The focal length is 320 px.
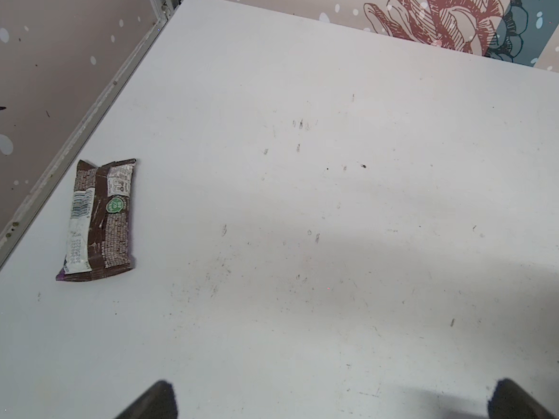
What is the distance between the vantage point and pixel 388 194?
36.6cm

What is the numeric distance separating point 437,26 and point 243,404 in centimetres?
57.2

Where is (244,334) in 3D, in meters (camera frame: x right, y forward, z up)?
(-0.030, 0.304, -0.108)

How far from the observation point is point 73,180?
0.390 meters

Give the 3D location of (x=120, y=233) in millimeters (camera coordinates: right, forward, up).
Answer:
(-151, 343, -22)

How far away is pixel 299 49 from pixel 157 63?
0.201 m

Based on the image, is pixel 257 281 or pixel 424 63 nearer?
pixel 257 281

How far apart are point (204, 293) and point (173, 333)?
41 mm

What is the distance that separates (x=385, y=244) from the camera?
0.336 meters

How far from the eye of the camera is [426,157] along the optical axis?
39.0 centimetres

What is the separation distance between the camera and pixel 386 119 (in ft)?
1.384

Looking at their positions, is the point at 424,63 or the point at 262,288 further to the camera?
the point at 424,63

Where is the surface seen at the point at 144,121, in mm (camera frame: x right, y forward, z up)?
(-161, 430, 102)

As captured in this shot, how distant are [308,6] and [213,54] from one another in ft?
0.615

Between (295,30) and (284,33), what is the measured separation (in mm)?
19

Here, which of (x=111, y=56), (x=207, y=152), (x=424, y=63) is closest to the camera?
(x=207, y=152)

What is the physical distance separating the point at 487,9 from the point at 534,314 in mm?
433

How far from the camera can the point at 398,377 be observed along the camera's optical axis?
10.86 inches

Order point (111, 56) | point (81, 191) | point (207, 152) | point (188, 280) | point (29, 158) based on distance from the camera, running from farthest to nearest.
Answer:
point (111, 56), point (29, 158), point (207, 152), point (81, 191), point (188, 280)

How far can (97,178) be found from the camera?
0.371 metres

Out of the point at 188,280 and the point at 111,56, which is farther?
the point at 111,56

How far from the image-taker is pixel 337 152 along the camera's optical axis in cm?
39.8

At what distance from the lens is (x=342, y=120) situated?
1.390 ft
